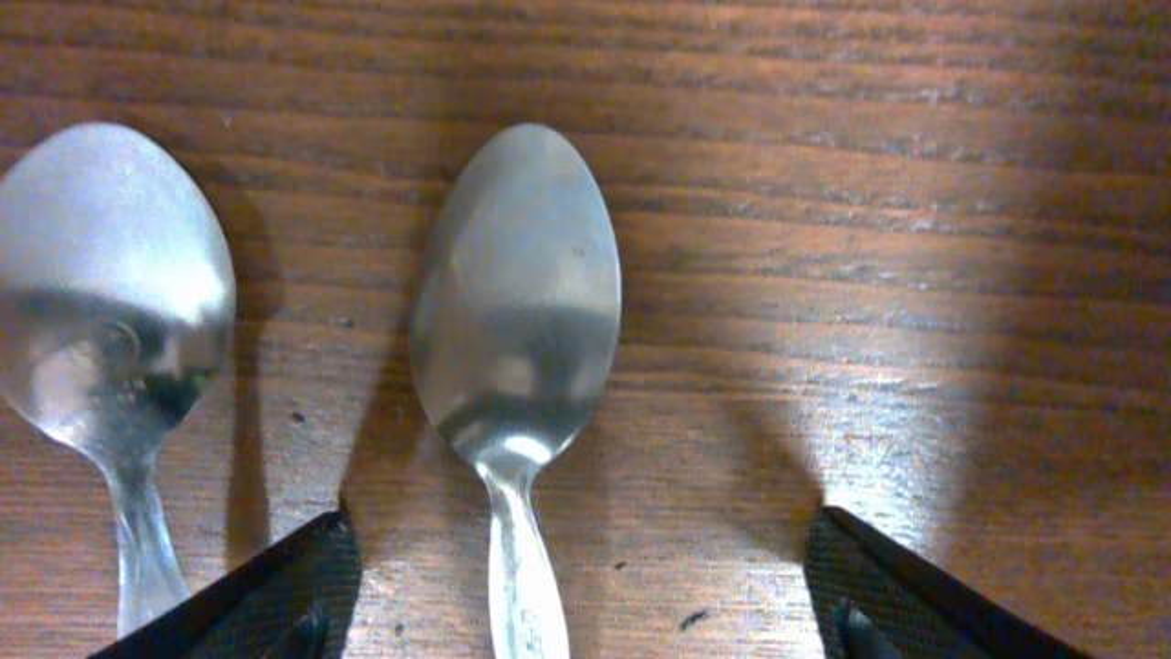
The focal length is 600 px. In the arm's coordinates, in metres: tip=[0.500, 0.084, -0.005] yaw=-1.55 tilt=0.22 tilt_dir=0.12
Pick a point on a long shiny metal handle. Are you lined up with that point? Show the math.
Long shiny metal handle: pixel (526, 573)
Where the gripper would land: (581, 536)
Gap right in the picture ≈ -0.008 m
Gap up in the picture ≈ 0.000 m
Picture right, in the arm's axes = (cos(yaw), sin(yaw)) = (cos(-1.55), sin(-1.55)) = (0.021, -1.000)
Picture up, in the arm's axes = (-sin(yaw), cos(yaw)) = (1.000, 0.021)
Move = gap right × picture right + gap up × picture up = -0.008 × (0.021, -1.000) + 0.000 × (1.000, 0.021) = (0.000, 0.008) m
New position = tip + move = (0.500, 0.084) + (0.000, 0.008) = (0.500, 0.092) m
Length of the move = √(0.000² + 0.008²) = 0.008 m
Lined up (within 0.02 m)? 0.008 < 0.02, so yes
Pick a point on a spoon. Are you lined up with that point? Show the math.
Spoon: pixel (518, 304)
Where the gripper would land: (581, 536)
Gap right in the picture ≈ -0.008 m
Gap up in the picture ≈ 0.040 m
Picture right, in the arm's axes = (cos(yaw), sin(yaw)) = (cos(-1.55), sin(-1.55)) = (0.021, -1.000)
Picture up, in the arm's axes = (-sin(yaw), cos(yaw)) = (1.000, 0.021)
Move = gap right × picture right + gap up × picture up = -0.008 × (0.021, -1.000) + 0.040 × (1.000, 0.021) = (0.040, 0.009) m
New position = tip + move = (0.500, 0.084) + (0.040, 0.009) = (0.540, 0.093) m
Length of the move = √(0.040² + 0.009²) = 0.041 m
Lined up (within 0.02 m)? 0.041 ≥ 0.02, so no
